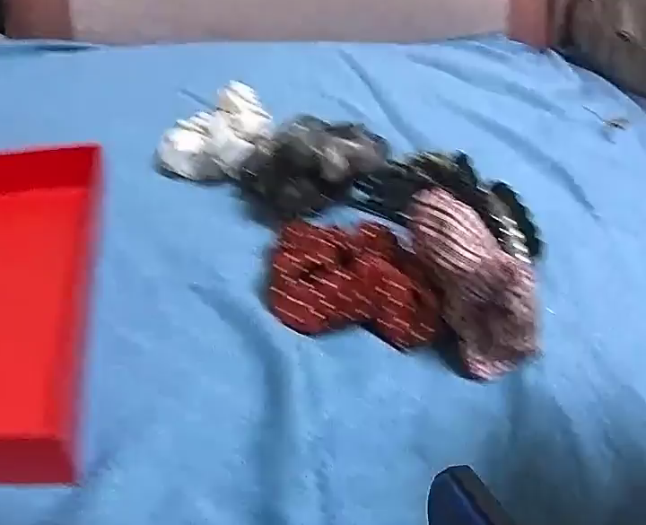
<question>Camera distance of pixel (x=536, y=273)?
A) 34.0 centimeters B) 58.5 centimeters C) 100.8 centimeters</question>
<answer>A</answer>
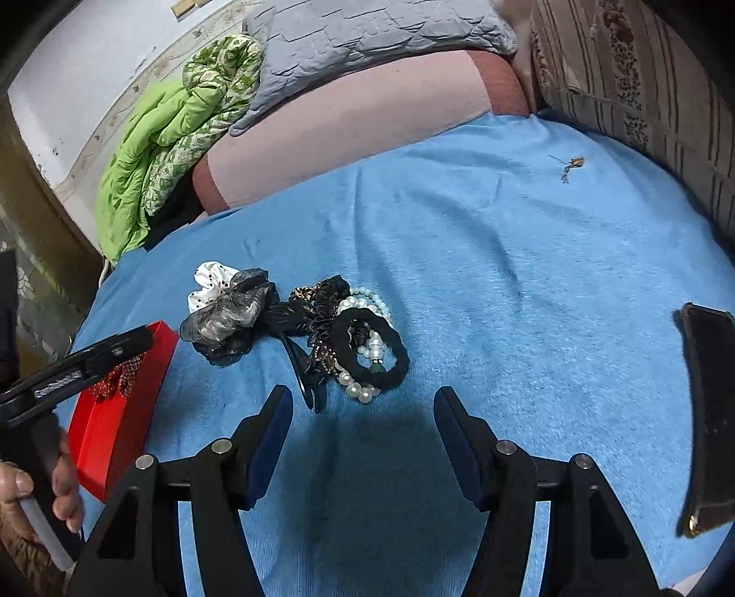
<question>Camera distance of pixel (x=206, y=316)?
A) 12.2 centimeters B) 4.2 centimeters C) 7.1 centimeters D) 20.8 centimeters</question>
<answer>D</answer>
